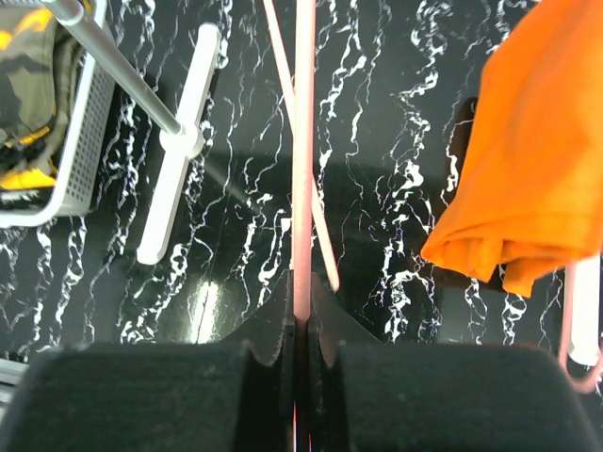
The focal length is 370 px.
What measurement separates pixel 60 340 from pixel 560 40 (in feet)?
2.20

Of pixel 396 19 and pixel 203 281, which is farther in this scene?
pixel 396 19

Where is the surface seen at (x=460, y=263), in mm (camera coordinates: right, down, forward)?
(182, 39, 432)

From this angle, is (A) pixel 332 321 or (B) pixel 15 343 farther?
(B) pixel 15 343

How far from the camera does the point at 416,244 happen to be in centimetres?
49.0

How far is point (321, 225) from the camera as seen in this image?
1.650 feet

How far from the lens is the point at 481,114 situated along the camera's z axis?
460 millimetres

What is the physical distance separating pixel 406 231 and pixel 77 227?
0.48m

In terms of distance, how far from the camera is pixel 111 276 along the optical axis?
52.6 cm

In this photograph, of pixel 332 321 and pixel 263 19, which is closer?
pixel 332 321

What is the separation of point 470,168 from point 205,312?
0.39 metres

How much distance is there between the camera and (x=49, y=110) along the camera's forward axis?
17.96 inches

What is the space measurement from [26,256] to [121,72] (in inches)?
13.81

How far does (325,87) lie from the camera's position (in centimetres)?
54.9

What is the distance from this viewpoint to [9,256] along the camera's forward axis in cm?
54.9

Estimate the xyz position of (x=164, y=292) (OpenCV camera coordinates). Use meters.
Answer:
(-0.197, 0.087, 0.513)

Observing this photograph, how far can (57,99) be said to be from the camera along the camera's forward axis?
18.37 inches
